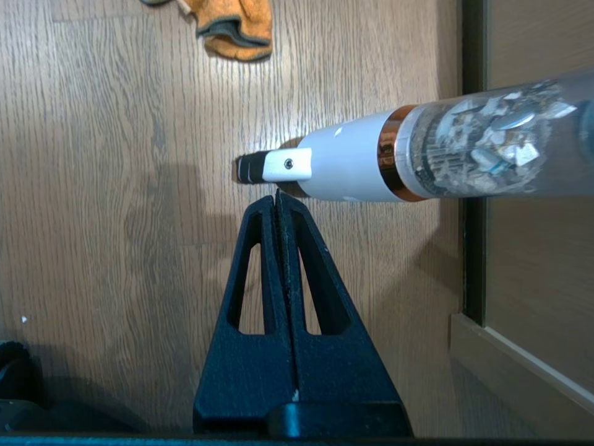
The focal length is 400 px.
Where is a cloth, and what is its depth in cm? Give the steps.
Location: (234, 20)
Endpoints: (196, 30), (271, 30)
Size in the image = 271 - 196 = 75 px
Real size: about 9.3 cm
Distance from the camera = focal length * real size / size in the image = 400 * 9.3 / 75 = 49.6 cm
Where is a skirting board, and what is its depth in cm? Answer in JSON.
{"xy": [565, 412], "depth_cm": 34.0}
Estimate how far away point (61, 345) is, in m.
0.539
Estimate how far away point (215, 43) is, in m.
0.476
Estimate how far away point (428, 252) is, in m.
0.523
